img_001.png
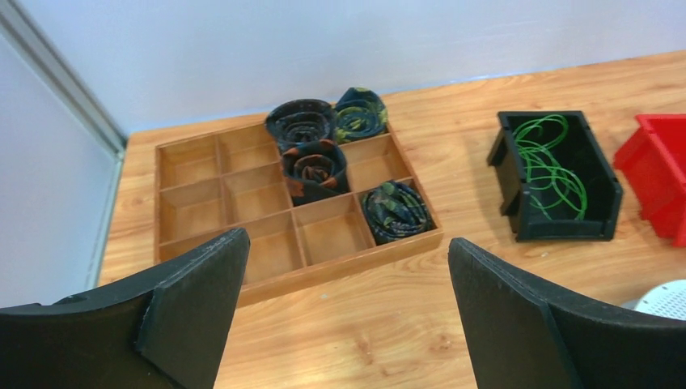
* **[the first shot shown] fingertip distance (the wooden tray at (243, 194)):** 40.1 cm
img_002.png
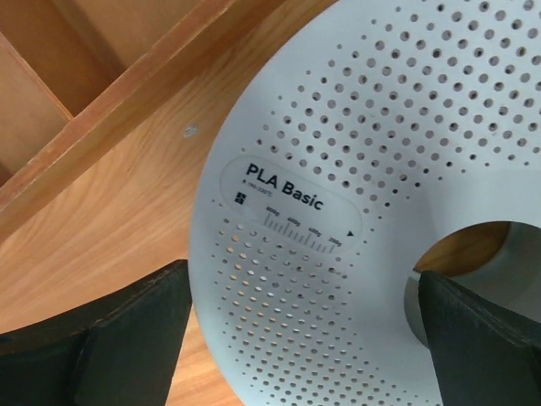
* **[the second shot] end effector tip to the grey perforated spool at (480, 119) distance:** 7.9 cm
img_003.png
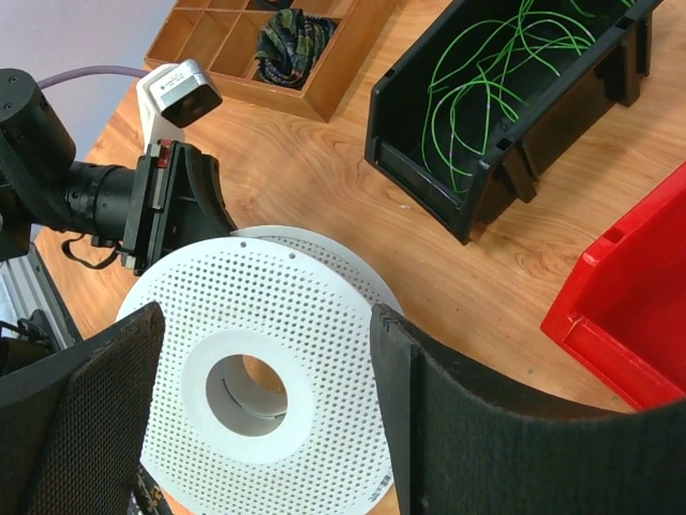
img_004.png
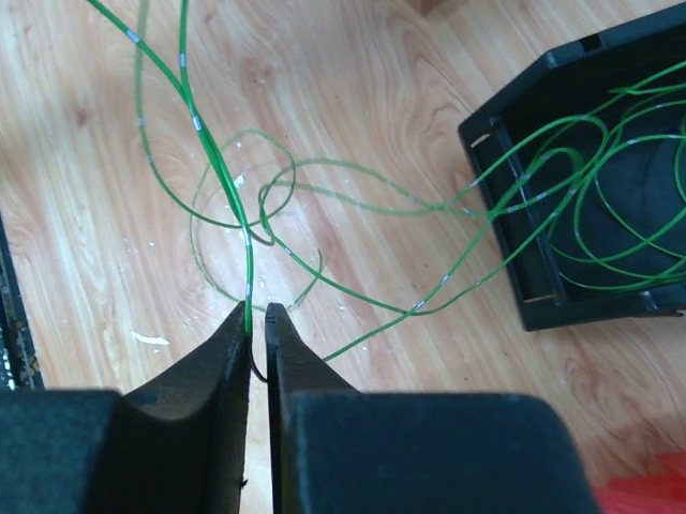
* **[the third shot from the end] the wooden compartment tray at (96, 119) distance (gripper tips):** 9.1 cm
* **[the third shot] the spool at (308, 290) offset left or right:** 1.8 cm to the right
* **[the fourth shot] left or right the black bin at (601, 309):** right
